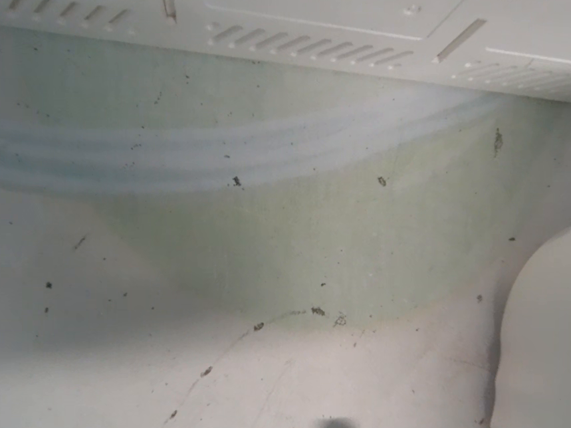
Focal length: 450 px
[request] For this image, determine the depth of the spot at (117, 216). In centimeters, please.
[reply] Maybe 14.5cm.
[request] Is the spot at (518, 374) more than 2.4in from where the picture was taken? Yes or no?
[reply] yes
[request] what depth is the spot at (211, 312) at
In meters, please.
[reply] 0.147m.
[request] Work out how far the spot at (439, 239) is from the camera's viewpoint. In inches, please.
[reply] It's about 6.3in away.
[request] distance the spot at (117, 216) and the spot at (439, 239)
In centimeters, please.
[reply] Best guess: 10.9cm.
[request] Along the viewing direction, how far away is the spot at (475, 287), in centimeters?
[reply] It's roughly 16.0cm from the lens.
